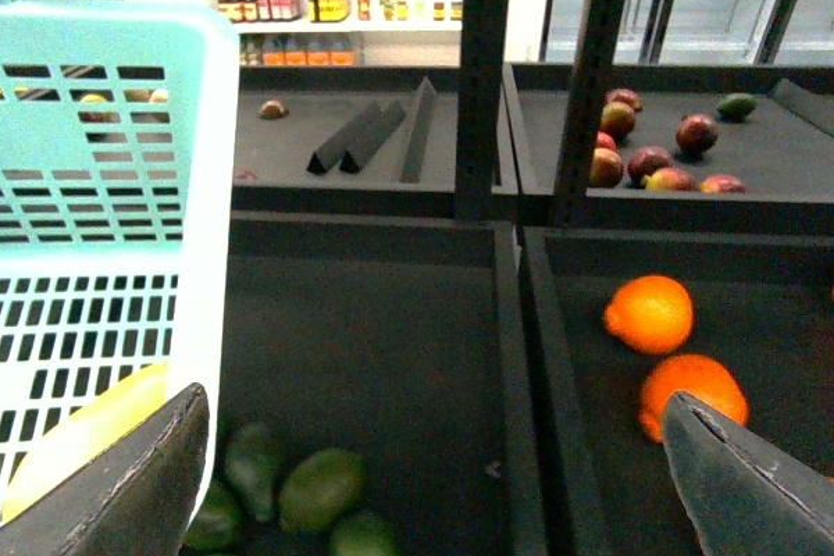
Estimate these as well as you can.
**Please estimate the fingertips' distance from the basket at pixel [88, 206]. (in centimeters) No need to be exact. Answer in JSON.**
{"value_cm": 38}

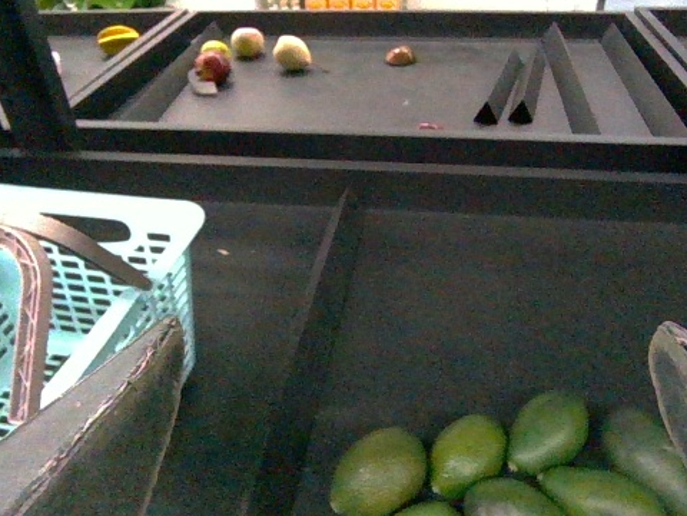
**Please estimate the fingertips' distance from the divider at pixel [269, 509]. (in centimeters) No need to be exact. Answer in JSON.**
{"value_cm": 43}

